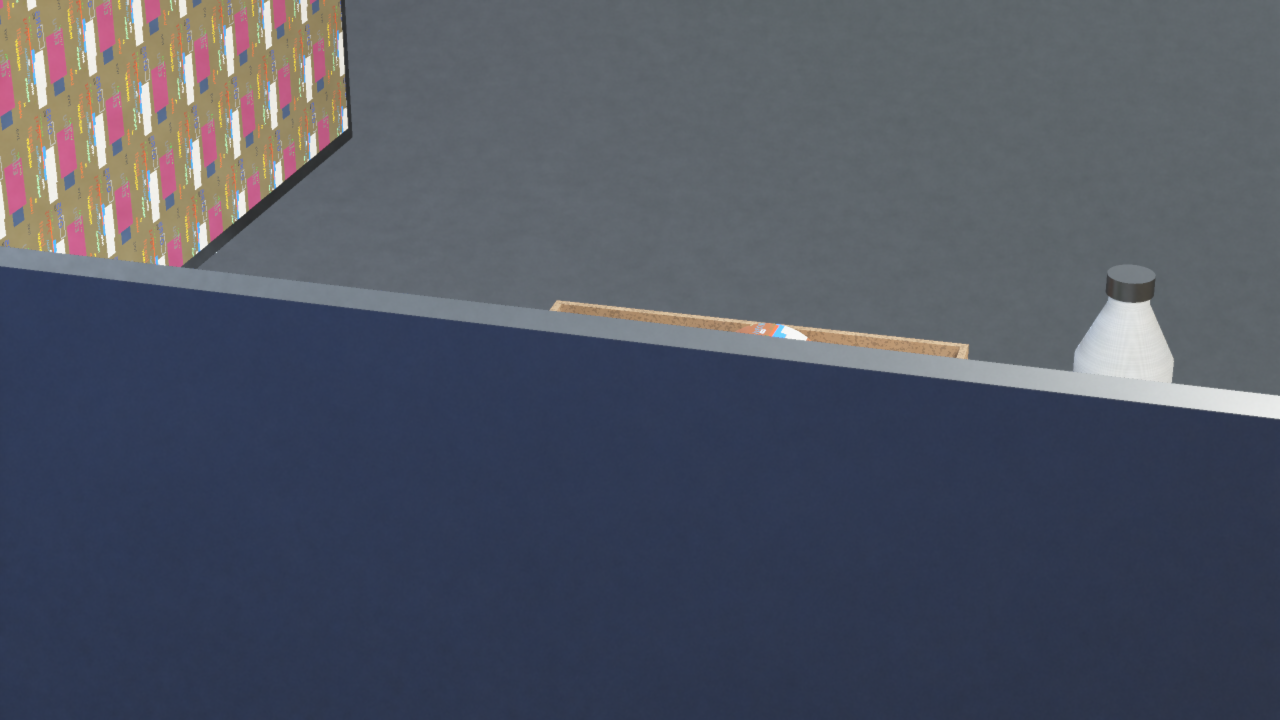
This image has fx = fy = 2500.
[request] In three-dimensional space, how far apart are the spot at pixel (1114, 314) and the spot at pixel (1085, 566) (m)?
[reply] 0.59 metres
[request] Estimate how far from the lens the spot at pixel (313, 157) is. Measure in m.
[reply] 1.91 metres
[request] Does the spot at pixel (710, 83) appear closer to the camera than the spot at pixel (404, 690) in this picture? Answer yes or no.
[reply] no
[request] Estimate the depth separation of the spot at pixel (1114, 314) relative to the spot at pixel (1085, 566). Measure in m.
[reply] 0.57 metres
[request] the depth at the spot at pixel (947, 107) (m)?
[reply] 5.12 metres
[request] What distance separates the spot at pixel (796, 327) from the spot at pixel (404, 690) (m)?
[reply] 0.71 metres
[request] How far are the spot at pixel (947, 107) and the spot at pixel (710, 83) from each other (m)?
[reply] 0.51 metres
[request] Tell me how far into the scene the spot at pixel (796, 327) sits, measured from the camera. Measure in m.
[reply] 1.77 metres
